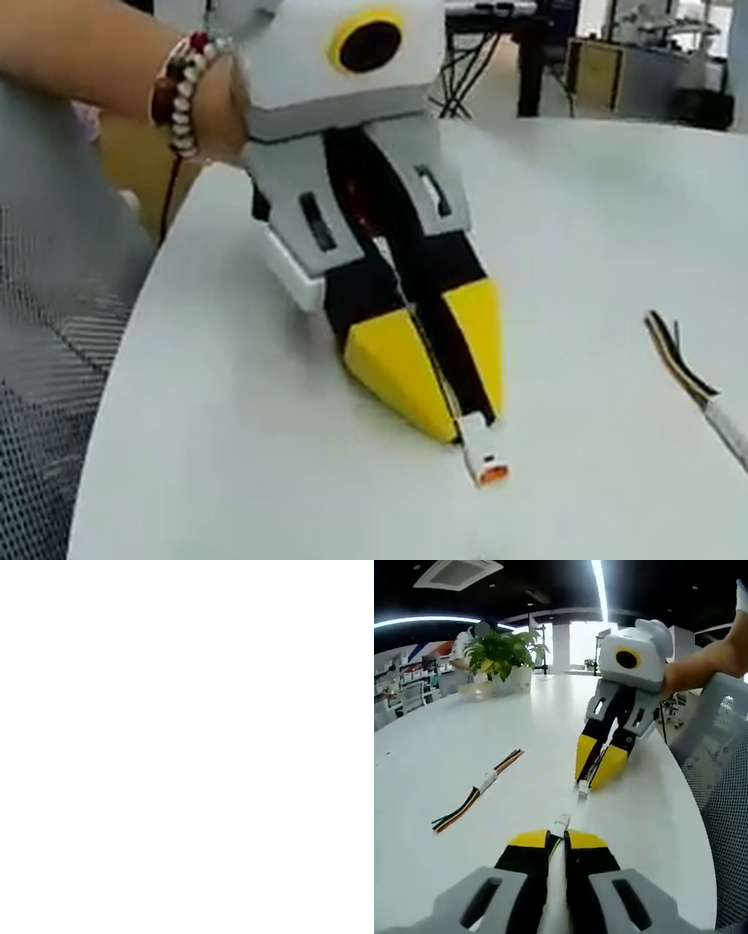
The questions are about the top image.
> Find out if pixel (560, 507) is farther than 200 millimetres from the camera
No.
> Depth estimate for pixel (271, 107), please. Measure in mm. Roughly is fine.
Around 172 millimetres.
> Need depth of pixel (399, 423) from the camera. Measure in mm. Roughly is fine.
Around 173 millimetres.
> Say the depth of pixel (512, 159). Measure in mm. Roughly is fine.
Around 445 millimetres.
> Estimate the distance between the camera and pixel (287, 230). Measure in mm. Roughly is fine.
Around 177 millimetres.
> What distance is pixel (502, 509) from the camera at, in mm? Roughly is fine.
Around 137 millimetres.
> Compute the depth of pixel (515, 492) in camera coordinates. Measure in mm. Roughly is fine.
Around 141 millimetres.
